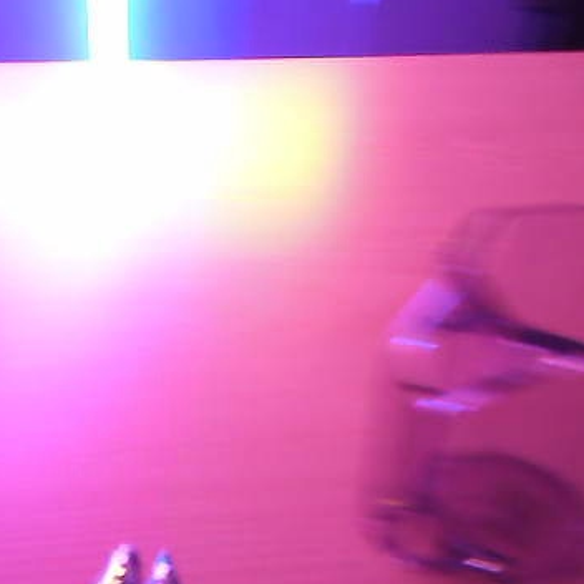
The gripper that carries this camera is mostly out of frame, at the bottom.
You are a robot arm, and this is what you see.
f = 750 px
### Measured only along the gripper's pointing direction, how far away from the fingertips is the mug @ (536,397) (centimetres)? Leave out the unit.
8.6

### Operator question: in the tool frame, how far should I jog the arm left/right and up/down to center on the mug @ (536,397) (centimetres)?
right by 8.7 / down by 3.7

